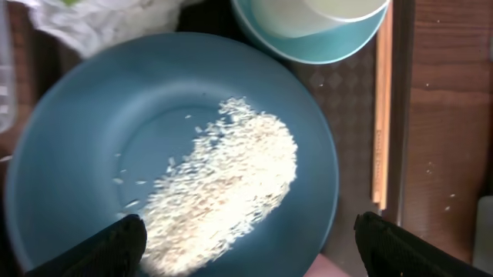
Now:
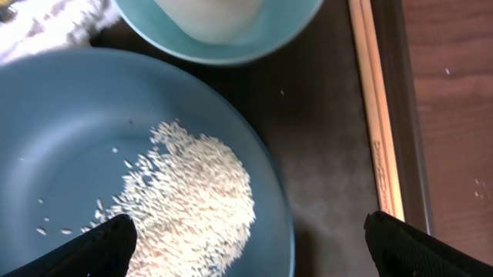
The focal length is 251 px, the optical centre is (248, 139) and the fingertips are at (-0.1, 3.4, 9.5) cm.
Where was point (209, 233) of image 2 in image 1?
[259, 188]
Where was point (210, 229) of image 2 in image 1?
[261, 185]
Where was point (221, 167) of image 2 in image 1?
[276, 138]
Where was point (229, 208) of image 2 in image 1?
[277, 169]
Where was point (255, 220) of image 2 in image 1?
[295, 179]
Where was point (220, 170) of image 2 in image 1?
[275, 141]
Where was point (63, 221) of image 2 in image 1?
[138, 173]
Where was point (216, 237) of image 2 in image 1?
[263, 191]
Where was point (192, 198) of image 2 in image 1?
[250, 160]
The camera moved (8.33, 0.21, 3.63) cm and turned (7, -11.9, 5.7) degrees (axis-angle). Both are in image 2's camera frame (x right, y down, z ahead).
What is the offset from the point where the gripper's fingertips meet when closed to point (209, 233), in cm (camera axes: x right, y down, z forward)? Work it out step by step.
Same point in image 1: (259, 188)
Lens distortion: small
With the camera's turn undone = (259, 188) rotated by (-7, 11.9, -5.7) degrees = (321, 219)
Disparity in x = 321 - 209 = 112 px
Pixels from centre = 321 - 248 = 73 px
Depth = (focal length * move right - pixels from centre * move ahead) / disparity = (251 * 8.33 - 73 * 3.63) / 112 = (2090.83 - 264.99) / 112 = 1825.84 / 112 = 16.3 cm
Right of the camera = (x - centre x) * depth / focal length = (209 - 248) * 16.3 / 251 = -2.5 cm
Down from the camera = (y - centre y) * depth / focal length = (233 - 139) * 16.3 / 251 = 6.1 cm
From the fingertips = (right, down, depth) - fingertips = (-2.5, 6.1, 16.3) - (-0.1, 3.4, 9.5) = (-2.4, 2.7, 6.8) cm
Between the fingers? no
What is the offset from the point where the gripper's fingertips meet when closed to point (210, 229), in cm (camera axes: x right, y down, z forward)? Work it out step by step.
Same point in image 1: (261, 185)
Lens distortion: small
With the camera's turn undone = (261, 185) rotated by (-7, 11.9, -5.7) degrees = (322, 216)
Disparity in x = 322 - 210 = 112 px
Pixels from centre = 322 - 248 = 74 px
Depth = (focal length * move right - pixels from centre * move ahead) / disparity = (251 * 8.33 - 74 * 3.63) / 112 = (2090.83 - 268.62) / 112 = 1822.21 / 112 = 16.3 cm
Right of the camera = (x - centre x) * depth / focal length = (210 - 248) * 16.3 / 251 = -2.5 cm
Down from the camera = (y - centre y) * depth / focal length = (229 - 139) * 16.3 / 251 = 5.8 cm
From the fingertips = (right, down, depth) - fingertips = (-2.5, 5.8, 16.3) - (-0.1, 3.4, 9.5) = (-2.4, 2.4, 6.8) cm
Between the fingers? no
